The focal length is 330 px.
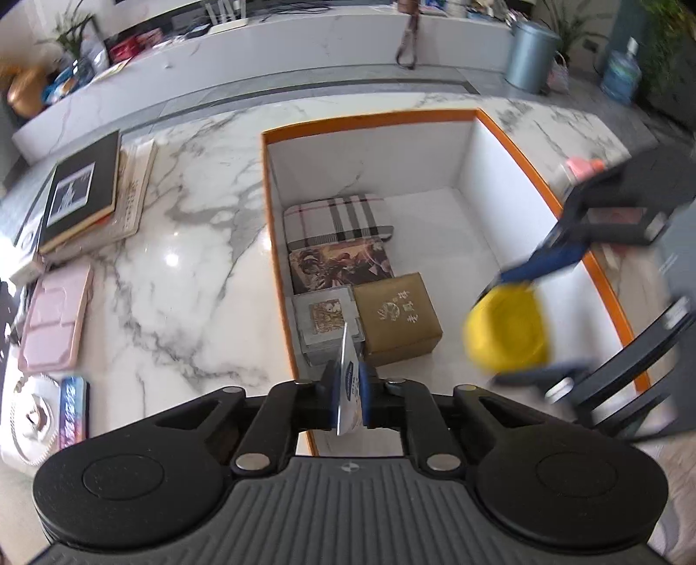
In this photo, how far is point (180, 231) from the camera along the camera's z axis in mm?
340

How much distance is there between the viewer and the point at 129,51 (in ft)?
3.546

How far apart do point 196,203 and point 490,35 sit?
5.815 ft

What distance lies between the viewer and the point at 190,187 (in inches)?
14.82

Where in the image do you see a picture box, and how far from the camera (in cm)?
[342,265], 28.1 cm

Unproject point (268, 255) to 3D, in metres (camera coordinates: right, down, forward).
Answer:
(-0.080, -0.034, 0.320)

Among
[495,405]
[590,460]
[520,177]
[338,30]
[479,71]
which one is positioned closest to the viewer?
[590,460]

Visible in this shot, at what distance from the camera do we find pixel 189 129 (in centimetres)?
45.2

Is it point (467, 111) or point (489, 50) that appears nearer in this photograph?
point (467, 111)

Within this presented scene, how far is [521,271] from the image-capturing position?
171 mm

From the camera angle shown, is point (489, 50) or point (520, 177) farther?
point (489, 50)

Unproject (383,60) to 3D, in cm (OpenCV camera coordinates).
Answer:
(17.7, -117.0, 135.2)

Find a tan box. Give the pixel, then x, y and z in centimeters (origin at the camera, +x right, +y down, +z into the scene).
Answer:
(398,317), at (3.7, 2.0, 23.6)

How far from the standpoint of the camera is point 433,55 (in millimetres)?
1331

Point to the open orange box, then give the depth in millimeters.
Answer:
(493, 129), 251 millimeters

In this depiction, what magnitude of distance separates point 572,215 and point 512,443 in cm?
14.2

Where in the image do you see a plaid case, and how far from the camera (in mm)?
[335, 217], 309 mm

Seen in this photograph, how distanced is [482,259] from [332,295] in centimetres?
16.6

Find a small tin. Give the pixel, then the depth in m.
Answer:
(326,324), 0.231 m

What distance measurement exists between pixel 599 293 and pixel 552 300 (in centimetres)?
5.8

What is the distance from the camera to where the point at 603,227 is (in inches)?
4.72

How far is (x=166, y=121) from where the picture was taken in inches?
47.29
